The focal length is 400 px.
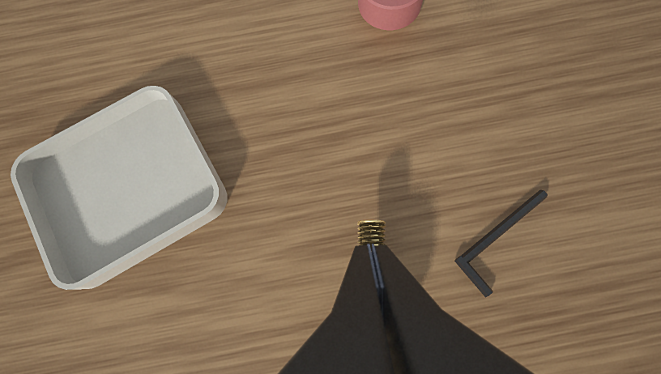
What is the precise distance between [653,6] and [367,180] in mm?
226

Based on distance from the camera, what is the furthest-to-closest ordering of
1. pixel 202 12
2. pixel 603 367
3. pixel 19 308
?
pixel 202 12 → pixel 19 308 → pixel 603 367

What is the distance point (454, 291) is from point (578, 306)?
69 millimetres

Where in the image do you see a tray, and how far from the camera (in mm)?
(117, 189), 251 mm

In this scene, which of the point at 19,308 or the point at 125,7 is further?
the point at 125,7

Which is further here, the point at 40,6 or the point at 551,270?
the point at 40,6

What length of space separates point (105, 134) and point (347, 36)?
0.567 ft

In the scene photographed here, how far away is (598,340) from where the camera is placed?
0.218 m

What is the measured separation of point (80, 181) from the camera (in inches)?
9.99

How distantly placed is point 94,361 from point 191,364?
57mm

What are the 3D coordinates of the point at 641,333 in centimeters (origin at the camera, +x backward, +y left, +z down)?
(-21.7, -17.1, 8.1)

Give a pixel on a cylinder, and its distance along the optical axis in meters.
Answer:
[390, 8], 0.247 meters

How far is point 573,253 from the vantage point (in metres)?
0.229

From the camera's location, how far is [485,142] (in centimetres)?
24.7

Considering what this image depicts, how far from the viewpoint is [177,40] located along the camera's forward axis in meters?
0.277

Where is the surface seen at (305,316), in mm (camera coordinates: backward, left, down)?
(-230, 14, 75)

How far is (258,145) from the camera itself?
25.6 cm

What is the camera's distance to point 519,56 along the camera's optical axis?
26.0 cm

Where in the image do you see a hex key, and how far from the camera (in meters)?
(492, 238), 0.229 meters

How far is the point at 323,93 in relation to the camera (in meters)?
0.262
